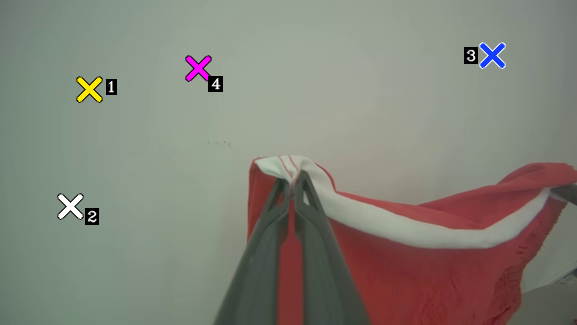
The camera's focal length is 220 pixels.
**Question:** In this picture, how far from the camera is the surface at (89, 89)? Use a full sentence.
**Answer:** The surface at (89, 89) lies at roughly 16.6 centimeters from the camera.

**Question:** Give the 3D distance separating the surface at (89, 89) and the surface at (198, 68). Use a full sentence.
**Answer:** In the real scene, the surface at (89, 89) and the surface at (198, 68) are separated by 8.6 centimeters, point to point.

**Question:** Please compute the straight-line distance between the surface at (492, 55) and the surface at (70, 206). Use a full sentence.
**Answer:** The distance from the surface at (492, 55) to the surface at (70, 206) is 69.8 centimeters.

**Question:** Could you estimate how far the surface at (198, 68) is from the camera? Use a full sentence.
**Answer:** From the lens, the surface at (198, 68) is about 18.9 centimeters away.

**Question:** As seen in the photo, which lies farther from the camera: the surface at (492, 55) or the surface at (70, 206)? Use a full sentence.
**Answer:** Depth comparison of the surface at (492, 55) and the surface at (70, 206): the farther is the surface at (492, 55).

